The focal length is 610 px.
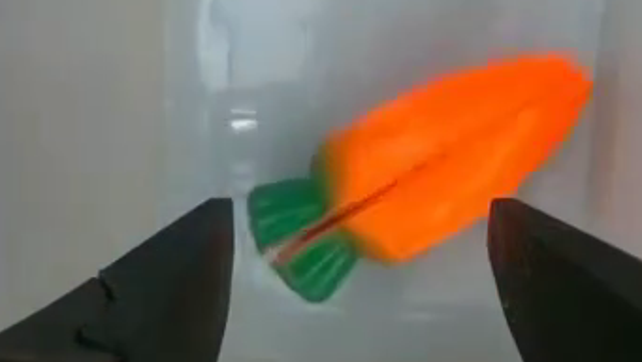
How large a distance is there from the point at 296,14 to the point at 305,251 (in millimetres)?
69

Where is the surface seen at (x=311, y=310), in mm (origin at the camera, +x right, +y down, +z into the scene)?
(-3, 39, 193)

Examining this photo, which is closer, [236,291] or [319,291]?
[319,291]

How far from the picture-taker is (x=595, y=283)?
7.6 cm

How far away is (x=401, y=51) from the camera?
0.172 m

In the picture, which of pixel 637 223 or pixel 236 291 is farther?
pixel 236 291

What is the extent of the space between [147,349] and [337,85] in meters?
0.121

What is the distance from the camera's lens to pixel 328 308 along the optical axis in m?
0.192

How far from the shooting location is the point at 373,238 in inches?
5.88

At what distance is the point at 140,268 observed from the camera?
0.255 feet

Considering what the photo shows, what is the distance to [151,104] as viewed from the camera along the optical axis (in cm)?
18.4

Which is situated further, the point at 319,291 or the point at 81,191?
the point at 81,191

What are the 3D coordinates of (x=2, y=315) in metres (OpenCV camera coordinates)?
(-0.106, 0.044, 0.204)

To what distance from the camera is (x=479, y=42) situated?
0.170 m

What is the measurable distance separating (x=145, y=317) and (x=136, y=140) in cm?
12.9

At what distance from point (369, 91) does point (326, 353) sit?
0.083 meters

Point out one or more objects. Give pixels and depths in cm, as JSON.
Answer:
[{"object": "orange carrot", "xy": [460, 148], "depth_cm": 14.6}, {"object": "translucent tupperware", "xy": [81, 4], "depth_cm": 17.9}]

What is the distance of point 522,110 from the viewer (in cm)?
14.5
